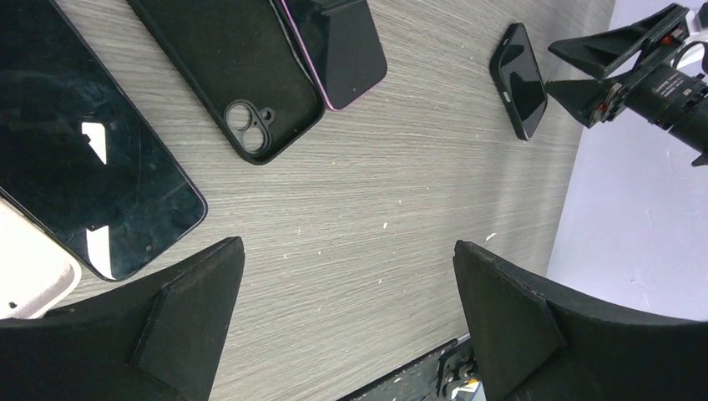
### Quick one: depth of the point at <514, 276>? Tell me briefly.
Close to 9.9 centimeters.

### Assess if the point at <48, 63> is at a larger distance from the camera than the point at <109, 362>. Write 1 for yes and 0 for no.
1

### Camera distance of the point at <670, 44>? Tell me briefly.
Its depth is about 39.9 centimeters.

